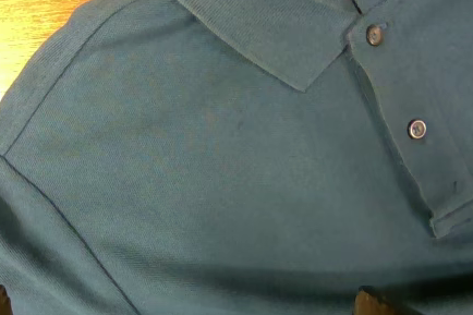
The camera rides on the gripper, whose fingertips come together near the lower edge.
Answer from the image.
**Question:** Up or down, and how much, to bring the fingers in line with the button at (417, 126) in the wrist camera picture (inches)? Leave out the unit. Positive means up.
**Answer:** 0.5

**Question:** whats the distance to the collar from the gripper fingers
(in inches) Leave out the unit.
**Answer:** 6.9

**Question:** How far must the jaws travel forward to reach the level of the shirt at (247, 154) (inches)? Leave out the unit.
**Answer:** 4.8

